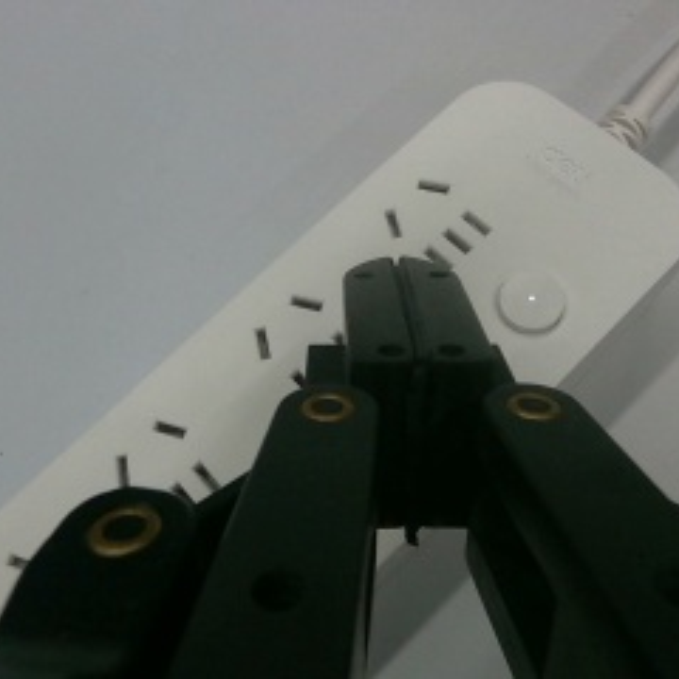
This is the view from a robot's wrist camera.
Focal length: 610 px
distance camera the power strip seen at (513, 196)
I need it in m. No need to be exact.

Somewhere near 0.14 m.

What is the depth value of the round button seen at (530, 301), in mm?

Depth: 135 mm.

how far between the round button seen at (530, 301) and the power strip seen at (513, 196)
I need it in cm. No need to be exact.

3 cm

